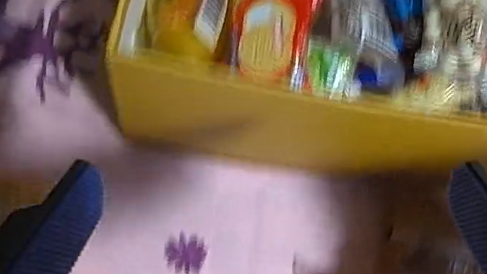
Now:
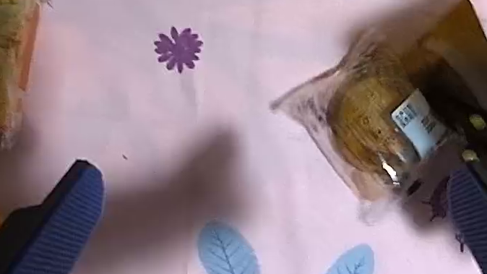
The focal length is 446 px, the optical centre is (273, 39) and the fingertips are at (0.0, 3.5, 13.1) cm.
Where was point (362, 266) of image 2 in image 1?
out of view
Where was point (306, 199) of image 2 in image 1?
out of view
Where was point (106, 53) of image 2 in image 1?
[120, 255]
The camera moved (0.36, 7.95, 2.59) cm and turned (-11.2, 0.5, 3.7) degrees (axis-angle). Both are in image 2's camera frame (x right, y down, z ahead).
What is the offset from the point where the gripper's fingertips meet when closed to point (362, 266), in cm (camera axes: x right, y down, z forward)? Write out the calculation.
In image 1: out of view, so can't triangulate
Estimated depth ~ 21.7 cm
Right of the camera ~ 4.8 cm
Down from the camera ~ 12.4 cm
Offset = (right, down, depth) - fingertips = (4.8, 12.4, 21.7) - (0.0, 3.5, 13.1) = (4.8, 8.9, 8.6) cm
If I closed now, would that point be between the fingertips? no
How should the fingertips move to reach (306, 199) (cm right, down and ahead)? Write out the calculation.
In image 1: out of view, so can't triangulate
Estimated depth ~ 22.5 cm
Right of the camera ~ 1.7 cm
Down from the camera ~ 8.5 cm
Offset = (right, down, depth) - fingertips = (1.7, 8.5, 22.5) - (0.0, 3.5, 13.1) = (1.7, 5.0, 9.4) cm
If I closed now, would that point be between the fingertips? no
